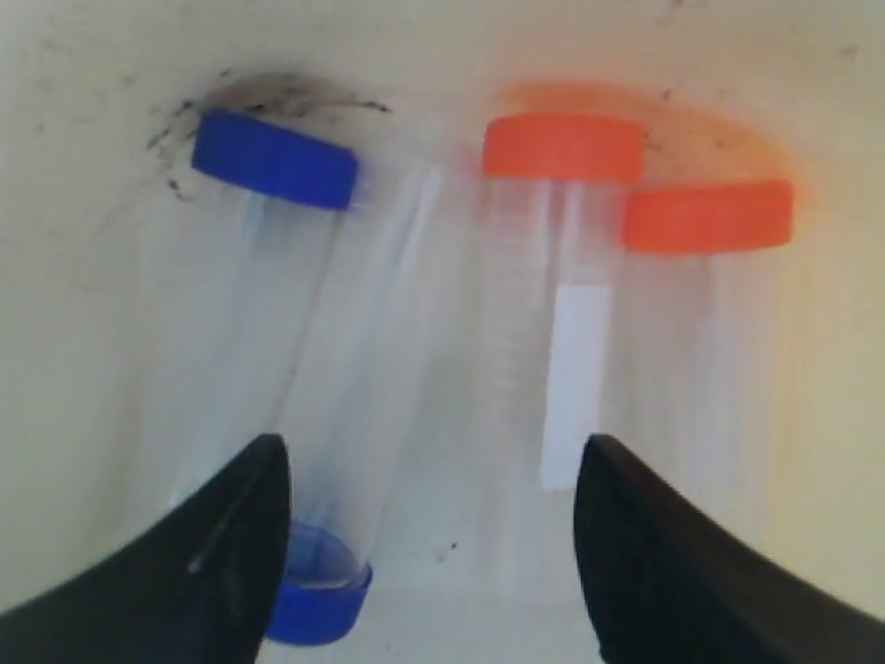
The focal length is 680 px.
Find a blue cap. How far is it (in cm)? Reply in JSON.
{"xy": [263, 158], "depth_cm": 14.3}
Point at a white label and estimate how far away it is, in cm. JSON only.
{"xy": [578, 342], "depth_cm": 16.9}
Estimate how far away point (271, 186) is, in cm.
14.5
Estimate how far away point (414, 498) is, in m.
0.178
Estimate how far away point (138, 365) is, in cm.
17.3
